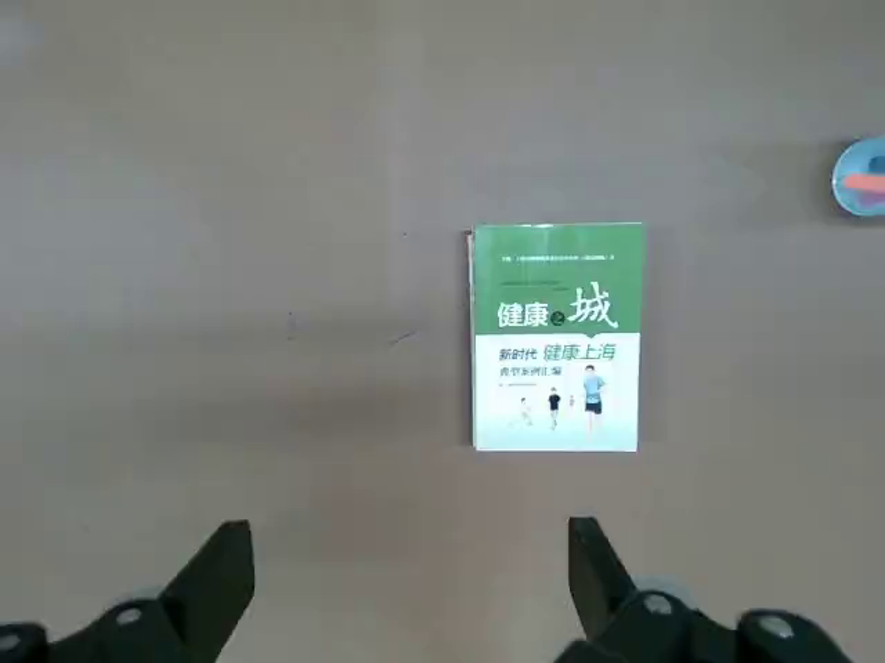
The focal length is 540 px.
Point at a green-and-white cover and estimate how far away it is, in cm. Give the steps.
Location: (555, 289)
Edge pixels: (556, 227), (556, 449)
Span in the image = 449 − 227 = 222 px
Real span ≈ 23.5 cm
Depth = focal length × real span ÷ span in the image = 540 × 23.5 ÷ 222 = 57.2 cm
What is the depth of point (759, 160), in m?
0.574
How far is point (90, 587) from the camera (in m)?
0.644
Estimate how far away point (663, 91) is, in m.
0.565
